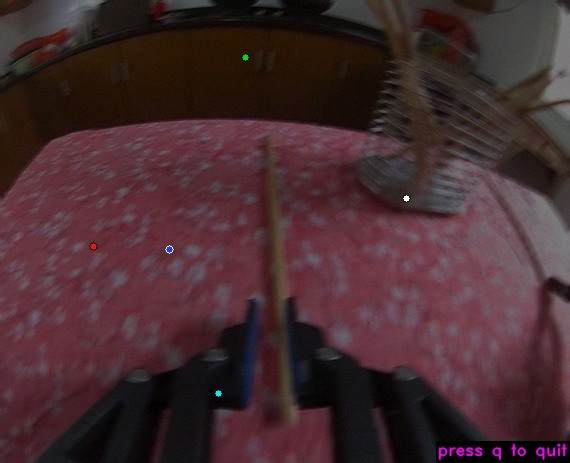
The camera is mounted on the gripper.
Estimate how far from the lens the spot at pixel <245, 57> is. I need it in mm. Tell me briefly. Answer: 993 millimeters, roughly.
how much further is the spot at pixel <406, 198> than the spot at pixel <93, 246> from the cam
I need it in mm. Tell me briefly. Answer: About 70 millimeters.
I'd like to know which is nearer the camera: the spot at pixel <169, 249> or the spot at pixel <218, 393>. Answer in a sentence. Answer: The spot at pixel <218, 393> is in front.
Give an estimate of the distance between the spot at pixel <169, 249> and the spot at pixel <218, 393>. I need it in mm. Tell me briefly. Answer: Somewhere around 116 millimeters.
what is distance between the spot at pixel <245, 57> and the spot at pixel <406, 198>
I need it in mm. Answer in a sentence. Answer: I'd say 1164 millimeters.
